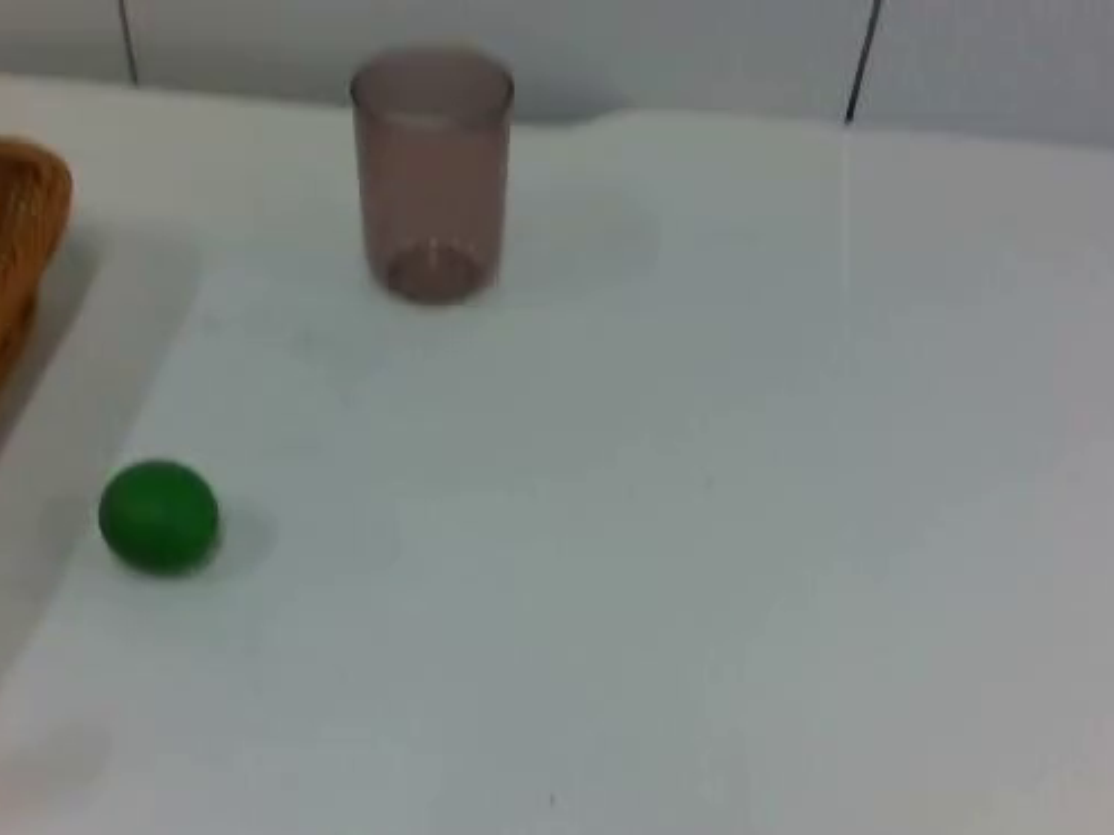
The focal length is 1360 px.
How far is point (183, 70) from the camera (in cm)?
79.5
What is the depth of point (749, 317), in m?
0.636
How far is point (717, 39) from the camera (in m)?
0.727
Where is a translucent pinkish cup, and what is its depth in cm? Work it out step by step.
Location: (430, 106)
Edge pixels: (432, 48), (432, 304)
Size in pixels = 304 − 48 = 256 px
True size ≈ 11.0 cm
Distance = focal length × true size / size in pixels = 1360 × 11.0 / 256 = 58.4 cm
